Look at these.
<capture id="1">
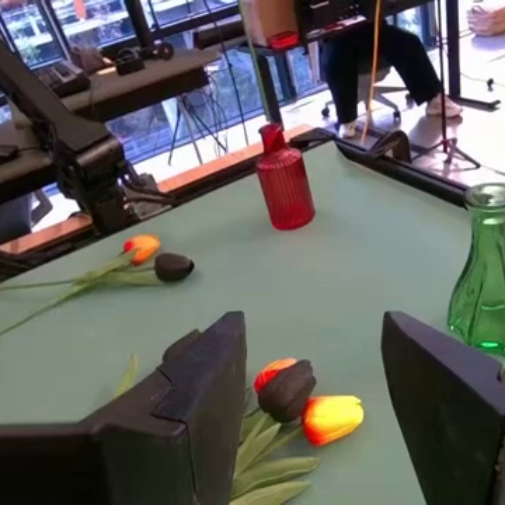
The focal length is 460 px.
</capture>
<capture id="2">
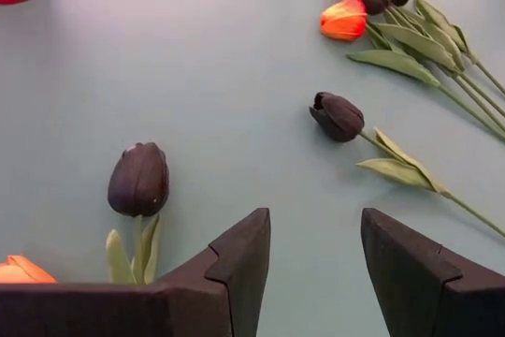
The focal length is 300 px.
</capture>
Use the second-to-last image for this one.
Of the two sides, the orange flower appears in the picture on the right.
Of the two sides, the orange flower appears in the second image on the right.
